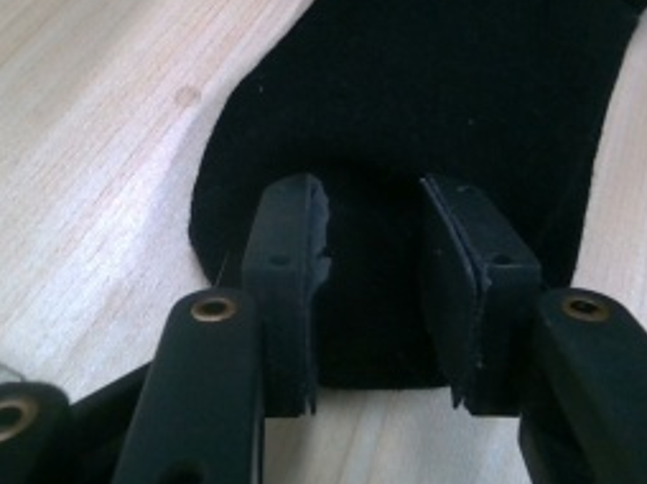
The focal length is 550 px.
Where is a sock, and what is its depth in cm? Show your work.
Pixel: (441, 70)
Edges: (314, 6), (579, 224)
Apparent size = sqrt((579 - 314)^2 + (224 - 6)^2) = 343 px
Real size: about 7.4 cm
Distance from the camera = focal length * real size / apparent size = 550 * 7.4 / 343 = 11.9 cm
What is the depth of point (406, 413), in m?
0.107
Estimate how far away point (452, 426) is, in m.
0.107
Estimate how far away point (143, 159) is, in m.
0.120
